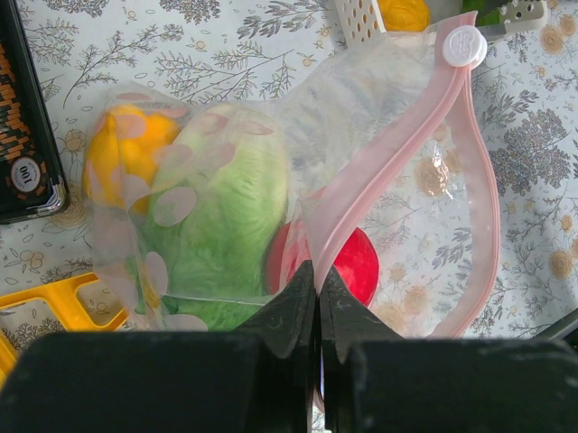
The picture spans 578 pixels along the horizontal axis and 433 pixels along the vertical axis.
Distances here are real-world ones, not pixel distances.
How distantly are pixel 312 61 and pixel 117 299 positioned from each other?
299 millimetres

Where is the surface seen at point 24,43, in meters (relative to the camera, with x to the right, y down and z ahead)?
(-0.215, -0.141, 0.336)

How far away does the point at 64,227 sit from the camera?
348 millimetres

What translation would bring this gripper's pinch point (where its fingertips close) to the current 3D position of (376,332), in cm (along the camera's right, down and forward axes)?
(0.7, 0.4, -6.8)

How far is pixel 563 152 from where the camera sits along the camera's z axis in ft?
1.600

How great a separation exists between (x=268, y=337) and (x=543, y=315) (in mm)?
513

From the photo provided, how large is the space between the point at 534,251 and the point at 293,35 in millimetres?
390

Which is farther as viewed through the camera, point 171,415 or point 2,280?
point 2,280

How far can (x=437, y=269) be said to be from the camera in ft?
1.412

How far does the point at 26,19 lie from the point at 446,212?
0.450m

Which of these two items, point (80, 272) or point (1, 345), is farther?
point (80, 272)

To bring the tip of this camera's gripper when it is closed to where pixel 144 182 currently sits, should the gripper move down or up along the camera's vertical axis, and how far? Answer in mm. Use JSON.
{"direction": "up", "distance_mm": 44}

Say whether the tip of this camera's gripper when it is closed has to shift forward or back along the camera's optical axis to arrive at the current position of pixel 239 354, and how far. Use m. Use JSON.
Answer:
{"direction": "back", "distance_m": 0.113}

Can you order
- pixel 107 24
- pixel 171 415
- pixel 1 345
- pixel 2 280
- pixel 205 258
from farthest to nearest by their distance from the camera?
pixel 107 24, pixel 2 280, pixel 1 345, pixel 205 258, pixel 171 415

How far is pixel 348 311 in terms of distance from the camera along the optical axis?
0.093 meters

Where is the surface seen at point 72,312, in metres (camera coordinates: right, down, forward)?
(-0.173, 0.077, 0.325)

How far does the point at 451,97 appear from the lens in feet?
0.477

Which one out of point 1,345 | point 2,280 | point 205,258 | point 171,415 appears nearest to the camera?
point 171,415

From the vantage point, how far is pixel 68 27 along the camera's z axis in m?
0.360

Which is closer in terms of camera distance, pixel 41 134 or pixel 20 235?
pixel 41 134

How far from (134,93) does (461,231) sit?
1.230ft

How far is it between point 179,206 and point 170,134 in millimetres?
68

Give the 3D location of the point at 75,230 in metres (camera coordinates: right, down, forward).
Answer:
(-0.182, 0.012, 0.349)

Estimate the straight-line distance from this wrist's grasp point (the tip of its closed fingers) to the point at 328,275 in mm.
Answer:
25

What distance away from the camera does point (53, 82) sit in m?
0.354

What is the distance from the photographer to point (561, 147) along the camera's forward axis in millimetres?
487

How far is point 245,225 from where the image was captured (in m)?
0.250
